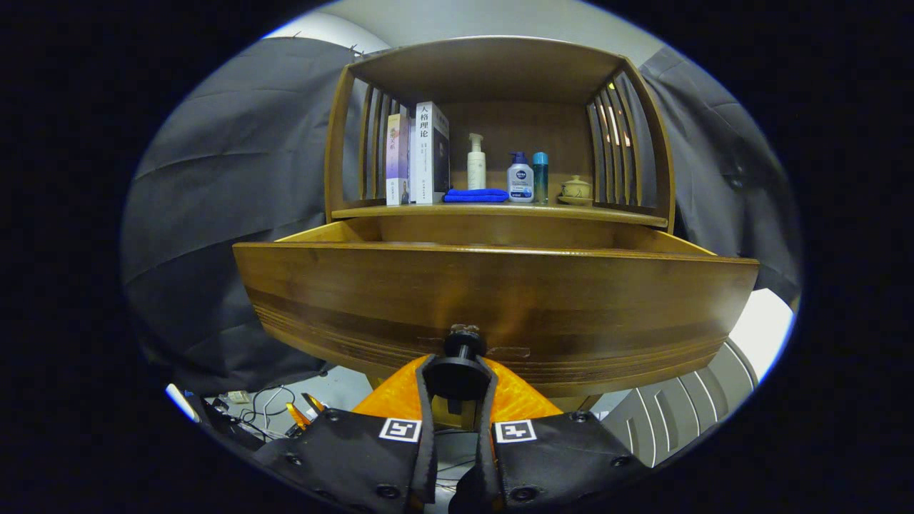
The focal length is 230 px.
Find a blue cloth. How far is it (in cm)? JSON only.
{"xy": [477, 195], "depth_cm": 45.3}
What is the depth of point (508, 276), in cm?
13.4
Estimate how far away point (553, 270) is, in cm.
12.8
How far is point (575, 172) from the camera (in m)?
0.522
